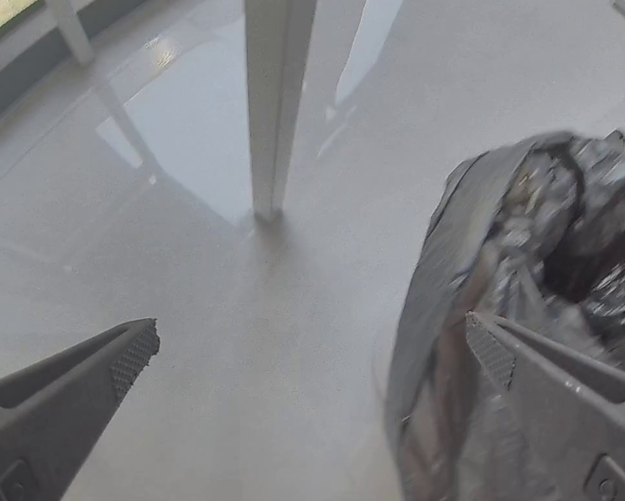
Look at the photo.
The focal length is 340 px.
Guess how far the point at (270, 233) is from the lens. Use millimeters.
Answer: 379mm
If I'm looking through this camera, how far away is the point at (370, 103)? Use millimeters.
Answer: 441mm
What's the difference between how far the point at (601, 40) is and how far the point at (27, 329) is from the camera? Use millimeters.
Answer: 292mm
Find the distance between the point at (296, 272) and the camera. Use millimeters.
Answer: 375mm
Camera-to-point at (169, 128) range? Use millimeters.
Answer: 386mm
